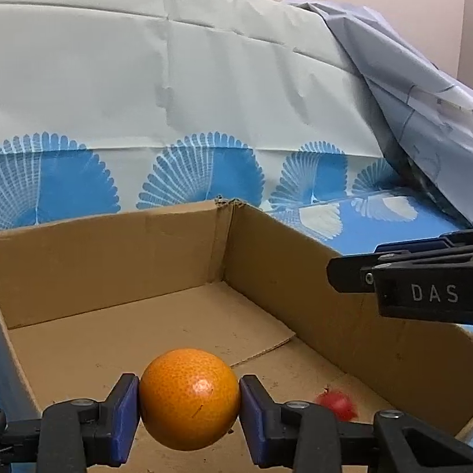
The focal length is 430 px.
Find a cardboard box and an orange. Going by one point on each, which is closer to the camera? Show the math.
Cardboard box: at (86, 299), depth ≈ 43.1 cm
Orange: at (189, 393), depth ≈ 13.3 cm
Comparison: 13.3 < 43.1
Closer: orange
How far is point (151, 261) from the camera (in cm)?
45.1
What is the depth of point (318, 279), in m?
0.40
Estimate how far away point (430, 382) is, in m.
0.31
